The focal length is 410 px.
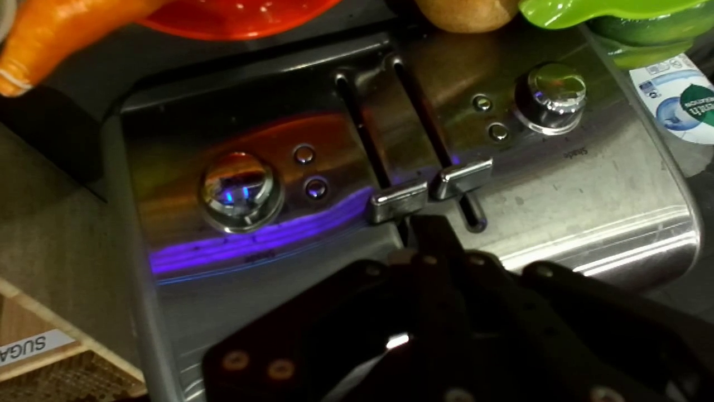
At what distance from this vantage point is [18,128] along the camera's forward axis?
225mm

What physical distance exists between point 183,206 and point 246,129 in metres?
0.048

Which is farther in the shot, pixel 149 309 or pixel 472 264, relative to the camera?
pixel 149 309

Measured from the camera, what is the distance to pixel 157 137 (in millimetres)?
197

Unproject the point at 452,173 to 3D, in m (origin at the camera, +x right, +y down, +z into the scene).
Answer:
(0.042, -0.012, 0.181)

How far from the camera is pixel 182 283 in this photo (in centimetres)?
17.3

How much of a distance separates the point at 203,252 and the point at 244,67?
4.00 inches

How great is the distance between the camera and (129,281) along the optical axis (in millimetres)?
176

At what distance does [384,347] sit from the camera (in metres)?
0.124

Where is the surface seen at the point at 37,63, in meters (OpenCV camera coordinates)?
(-0.104, -0.045, 0.133)

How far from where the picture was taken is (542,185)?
0.673 ft

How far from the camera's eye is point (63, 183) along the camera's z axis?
255 mm

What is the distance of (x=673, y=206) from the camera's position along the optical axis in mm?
211

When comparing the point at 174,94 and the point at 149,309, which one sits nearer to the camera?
the point at 149,309

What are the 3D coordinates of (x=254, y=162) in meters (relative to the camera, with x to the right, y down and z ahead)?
(-0.046, -0.017, 0.182)

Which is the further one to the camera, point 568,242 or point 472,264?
point 568,242

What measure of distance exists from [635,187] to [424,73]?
0.124m

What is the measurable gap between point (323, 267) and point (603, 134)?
0.164 meters

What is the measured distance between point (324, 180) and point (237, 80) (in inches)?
2.89

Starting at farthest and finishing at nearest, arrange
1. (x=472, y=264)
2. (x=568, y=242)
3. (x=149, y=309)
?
1. (x=568, y=242)
2. (x=149, y=309)
3. (x=472, y=264)

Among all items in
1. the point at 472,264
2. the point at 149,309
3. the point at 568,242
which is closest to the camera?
the point at 472,264

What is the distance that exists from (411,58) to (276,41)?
7.5 cm

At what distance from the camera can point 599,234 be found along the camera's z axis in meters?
0.203
